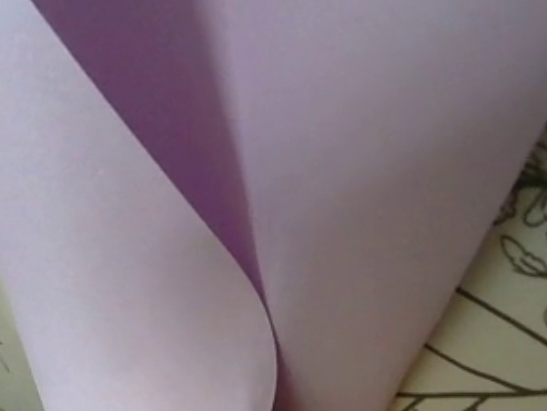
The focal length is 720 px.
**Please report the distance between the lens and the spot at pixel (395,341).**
2.7 inches.

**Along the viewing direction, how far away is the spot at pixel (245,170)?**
2.9 inches.

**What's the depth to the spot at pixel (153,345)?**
3.7 inches.

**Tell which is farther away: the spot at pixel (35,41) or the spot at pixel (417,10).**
The spot at pixel (35,41).

